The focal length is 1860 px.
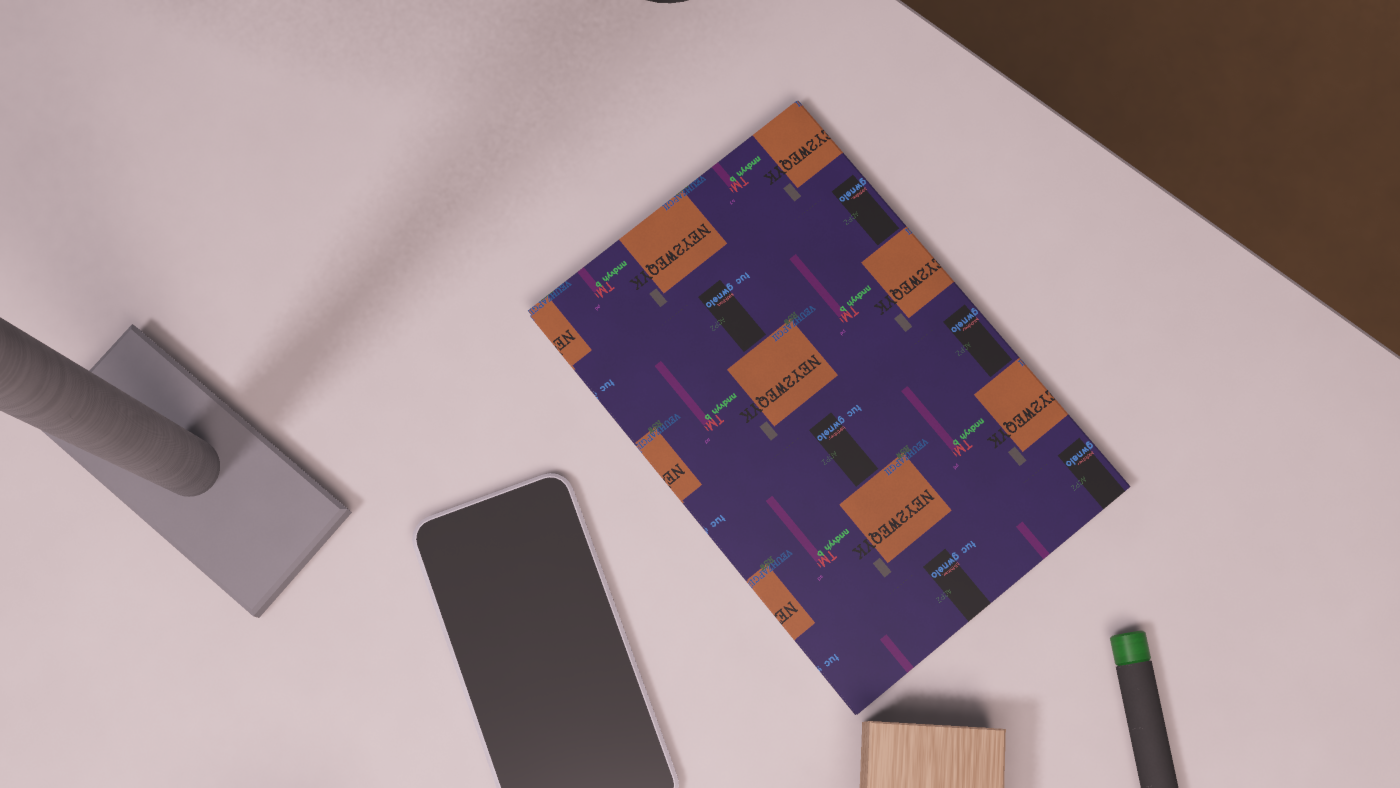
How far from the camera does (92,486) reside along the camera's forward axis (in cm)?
81.3

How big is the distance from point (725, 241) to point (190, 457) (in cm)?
24.6

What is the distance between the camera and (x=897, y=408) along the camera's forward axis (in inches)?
31.80

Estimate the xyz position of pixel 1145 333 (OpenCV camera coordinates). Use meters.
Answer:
(0.198, -0.027, 0.825)

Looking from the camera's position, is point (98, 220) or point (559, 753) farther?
point (98, 220)

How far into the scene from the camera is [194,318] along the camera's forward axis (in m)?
0.826

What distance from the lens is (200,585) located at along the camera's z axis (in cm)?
80.5

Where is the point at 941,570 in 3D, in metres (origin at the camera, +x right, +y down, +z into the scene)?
(0.103, 0.075, 0.795)

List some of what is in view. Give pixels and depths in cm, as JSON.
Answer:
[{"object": "book", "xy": [828, 405], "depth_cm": 80.8}]

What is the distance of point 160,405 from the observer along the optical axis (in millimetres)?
804

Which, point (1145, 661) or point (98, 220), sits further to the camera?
point (98, 220)

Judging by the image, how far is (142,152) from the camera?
0.840 m

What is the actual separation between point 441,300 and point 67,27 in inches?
8.53

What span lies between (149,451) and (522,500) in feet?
0.545

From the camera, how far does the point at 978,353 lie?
0.812m

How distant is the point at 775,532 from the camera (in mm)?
798

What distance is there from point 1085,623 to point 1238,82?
3.741 ft
